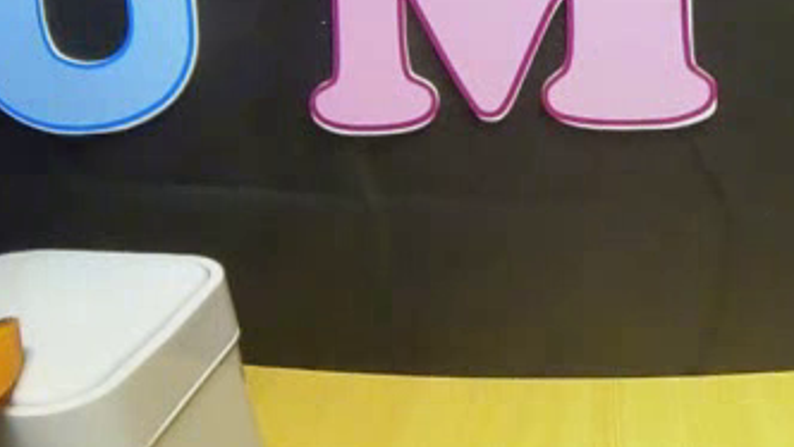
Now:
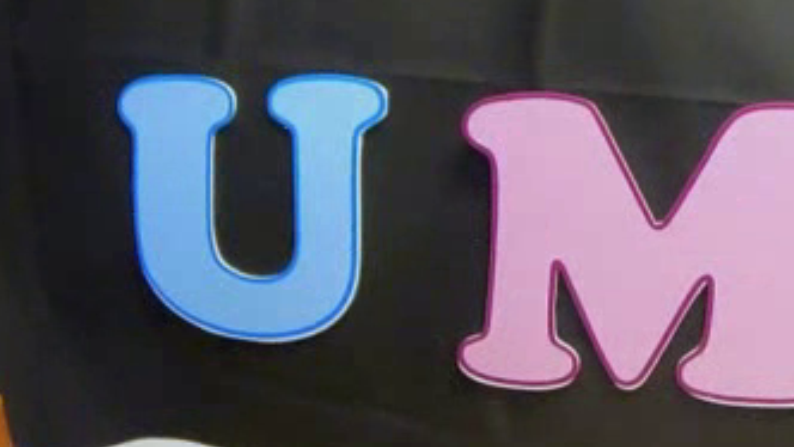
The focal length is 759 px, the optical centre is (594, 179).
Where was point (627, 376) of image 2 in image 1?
[490, 106]
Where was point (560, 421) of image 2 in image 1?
[425, 166]
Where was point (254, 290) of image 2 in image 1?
[93, 77]
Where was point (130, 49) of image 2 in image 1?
out of view
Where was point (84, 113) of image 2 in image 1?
out of view
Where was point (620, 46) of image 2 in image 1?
out of view
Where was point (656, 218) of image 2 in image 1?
out of view
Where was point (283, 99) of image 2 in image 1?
out of view
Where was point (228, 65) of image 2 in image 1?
out of view
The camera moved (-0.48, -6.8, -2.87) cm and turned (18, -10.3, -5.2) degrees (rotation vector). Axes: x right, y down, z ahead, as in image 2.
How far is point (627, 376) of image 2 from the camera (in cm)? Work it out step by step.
Same point in image 1: (490, 106)
Lens distortion: too large to triangulate
Depth ≈ 65.5 cm
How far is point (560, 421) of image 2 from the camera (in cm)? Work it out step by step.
Same point in image 1: (425, 166)
Lens distortion: too large to triangulate
Depth ≈ 66.9 cm
